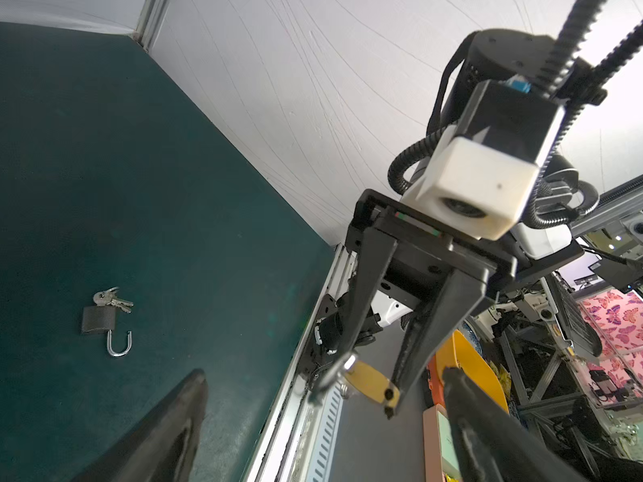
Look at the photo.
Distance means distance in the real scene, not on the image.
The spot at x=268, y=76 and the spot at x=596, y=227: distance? 82.2cm
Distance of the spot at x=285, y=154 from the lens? 73.6cm
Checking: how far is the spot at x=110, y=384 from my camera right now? 31.8cm
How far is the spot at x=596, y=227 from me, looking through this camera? 59.3cm
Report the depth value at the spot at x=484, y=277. 15.3cm
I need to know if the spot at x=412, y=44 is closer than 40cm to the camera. no
